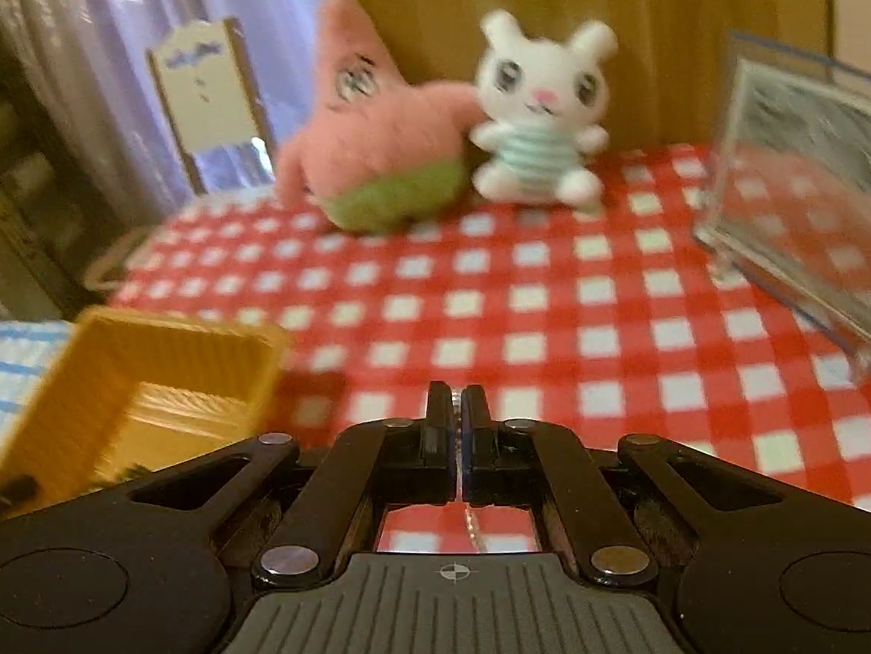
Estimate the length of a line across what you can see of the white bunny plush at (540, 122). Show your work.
Actual size ~ 15.6 cm
Edge pixels: (532, 204), (549, 40)
Size in pixels = sqrt((549 - 532)**2 + (204 - 40)**2) = 165 px
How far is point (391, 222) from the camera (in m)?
0.581
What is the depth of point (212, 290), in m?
0.588
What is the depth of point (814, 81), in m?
0.302
